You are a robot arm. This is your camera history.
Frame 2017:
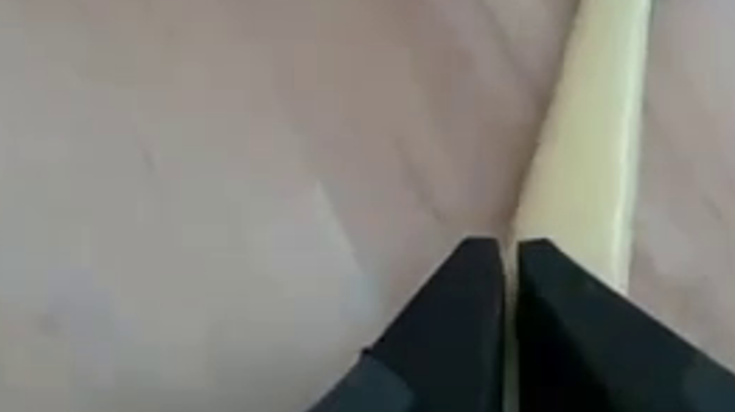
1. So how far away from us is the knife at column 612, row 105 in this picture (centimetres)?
12.4
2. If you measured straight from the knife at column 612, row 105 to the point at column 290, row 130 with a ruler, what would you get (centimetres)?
4.4
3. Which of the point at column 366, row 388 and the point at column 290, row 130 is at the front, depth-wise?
point at column 366, row 388
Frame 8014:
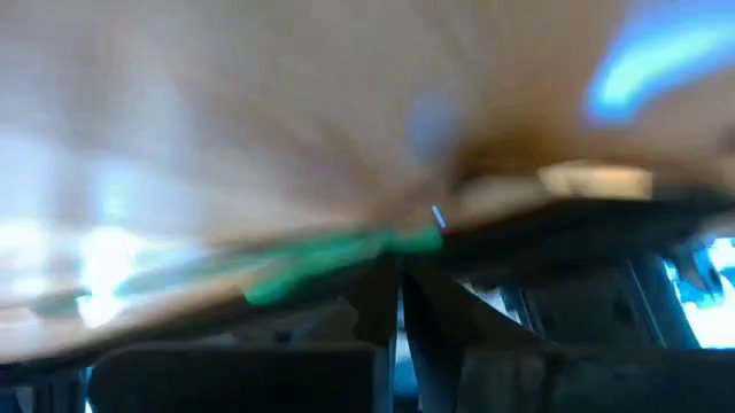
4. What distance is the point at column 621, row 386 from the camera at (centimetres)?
3.5
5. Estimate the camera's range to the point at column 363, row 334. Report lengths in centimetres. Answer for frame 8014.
6.1
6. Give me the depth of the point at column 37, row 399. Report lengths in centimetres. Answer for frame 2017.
10.4
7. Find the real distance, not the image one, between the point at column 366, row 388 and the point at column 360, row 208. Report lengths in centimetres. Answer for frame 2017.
4.8
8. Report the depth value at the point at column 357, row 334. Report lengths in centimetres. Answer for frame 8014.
6.1
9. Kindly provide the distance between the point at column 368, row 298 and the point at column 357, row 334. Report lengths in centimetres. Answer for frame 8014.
1.3
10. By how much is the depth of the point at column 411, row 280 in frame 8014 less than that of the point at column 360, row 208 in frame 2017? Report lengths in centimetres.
2.9
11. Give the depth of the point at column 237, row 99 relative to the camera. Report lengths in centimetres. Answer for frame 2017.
11.7
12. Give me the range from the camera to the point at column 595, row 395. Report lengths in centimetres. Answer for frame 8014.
3.5
